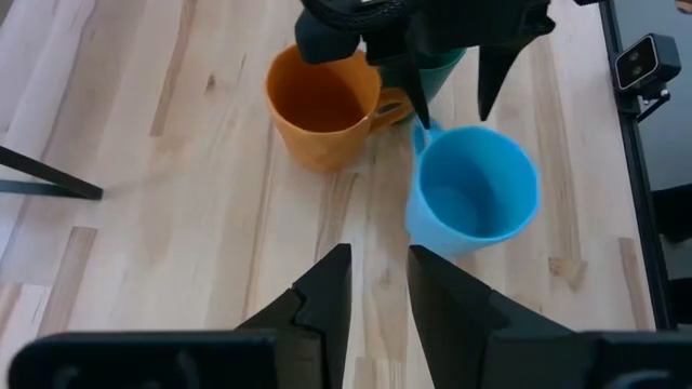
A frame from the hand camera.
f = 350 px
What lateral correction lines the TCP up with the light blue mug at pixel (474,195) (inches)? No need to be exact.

Right by 4 in

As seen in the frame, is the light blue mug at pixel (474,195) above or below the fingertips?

Above

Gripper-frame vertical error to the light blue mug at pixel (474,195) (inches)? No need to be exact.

Down by 2 in

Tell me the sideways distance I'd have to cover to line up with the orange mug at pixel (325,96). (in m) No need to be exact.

Left by 0.03 m

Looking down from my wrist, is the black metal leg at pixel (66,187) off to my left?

Yes

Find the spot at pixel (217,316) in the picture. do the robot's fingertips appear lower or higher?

Higher

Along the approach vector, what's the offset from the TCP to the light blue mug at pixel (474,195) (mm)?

203 mm

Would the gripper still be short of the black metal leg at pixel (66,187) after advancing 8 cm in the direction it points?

Yes

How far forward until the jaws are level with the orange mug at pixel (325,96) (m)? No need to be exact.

0.25 m

